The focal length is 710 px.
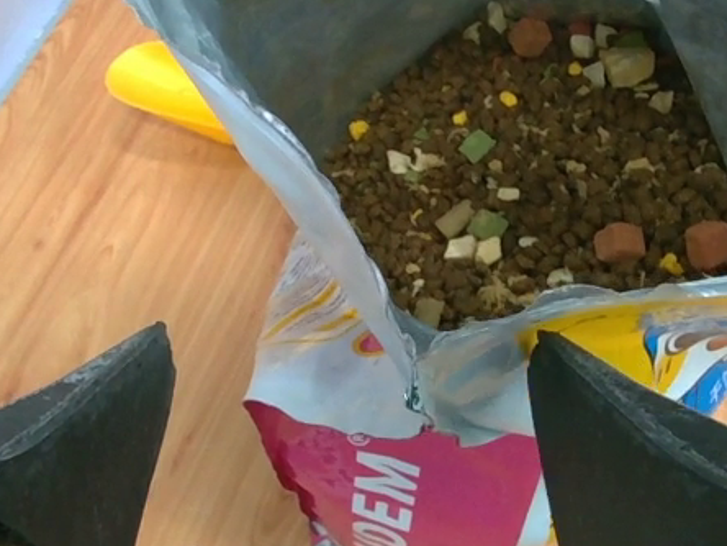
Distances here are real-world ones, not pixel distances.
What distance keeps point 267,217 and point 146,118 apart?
13.0cm

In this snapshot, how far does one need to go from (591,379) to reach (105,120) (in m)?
0.48

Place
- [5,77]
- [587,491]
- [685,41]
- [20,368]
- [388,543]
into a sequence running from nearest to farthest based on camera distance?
1. [587,491]
2. [685,41]
3. [388,543]
4. [20,368]
5. [5,77]

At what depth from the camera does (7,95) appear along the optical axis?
54.0 centimetres

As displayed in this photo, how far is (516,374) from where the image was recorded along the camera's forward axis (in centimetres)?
15.1

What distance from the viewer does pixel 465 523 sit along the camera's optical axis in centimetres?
25.4

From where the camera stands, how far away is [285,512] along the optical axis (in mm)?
397

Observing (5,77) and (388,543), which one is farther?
(5,77)

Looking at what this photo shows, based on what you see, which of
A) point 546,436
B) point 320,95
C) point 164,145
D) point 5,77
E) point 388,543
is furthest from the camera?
point 5,77

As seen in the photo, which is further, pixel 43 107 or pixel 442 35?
pixel 43 107

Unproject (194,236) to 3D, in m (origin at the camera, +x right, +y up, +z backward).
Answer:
(-0.113, 0.024, -0.472)

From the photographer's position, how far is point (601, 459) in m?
0.11

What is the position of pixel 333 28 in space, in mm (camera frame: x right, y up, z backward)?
(-10, 77, -222)

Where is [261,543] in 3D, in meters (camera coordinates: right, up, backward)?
(-0.057, -0.149, -0.392)

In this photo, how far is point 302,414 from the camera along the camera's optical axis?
242 mm

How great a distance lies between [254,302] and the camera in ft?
1.47

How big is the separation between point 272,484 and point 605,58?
0.946 feet

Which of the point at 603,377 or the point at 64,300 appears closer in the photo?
the point at 603,377

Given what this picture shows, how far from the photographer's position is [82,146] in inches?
20.17

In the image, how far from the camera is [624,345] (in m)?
0.14

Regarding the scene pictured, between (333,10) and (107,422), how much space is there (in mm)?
154

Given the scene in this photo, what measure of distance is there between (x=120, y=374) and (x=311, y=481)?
0.523 ft
